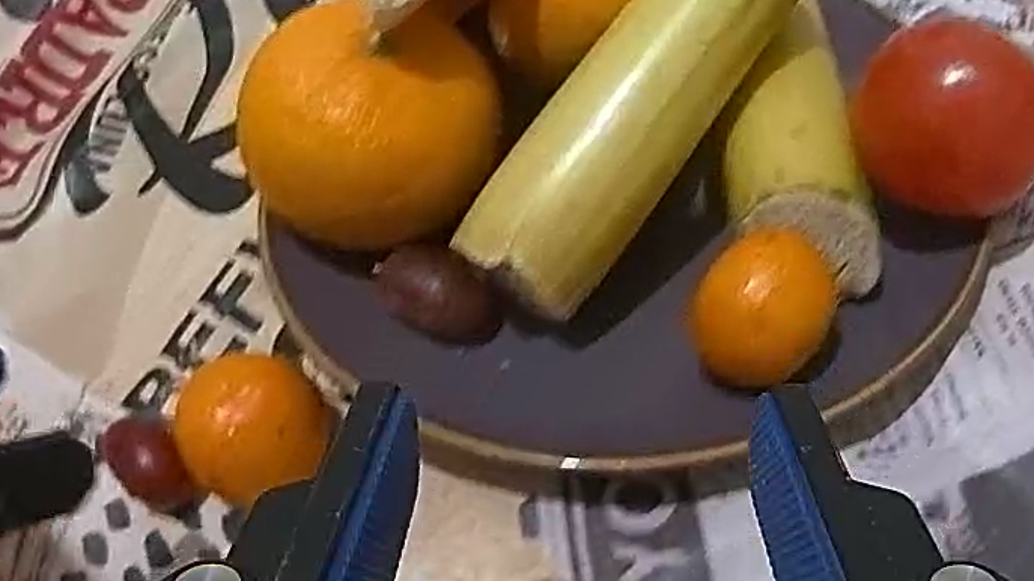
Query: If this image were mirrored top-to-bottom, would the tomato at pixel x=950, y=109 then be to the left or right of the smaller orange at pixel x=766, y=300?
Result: right
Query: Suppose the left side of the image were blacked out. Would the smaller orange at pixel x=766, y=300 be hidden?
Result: no
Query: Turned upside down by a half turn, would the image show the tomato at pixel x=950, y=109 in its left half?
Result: yes
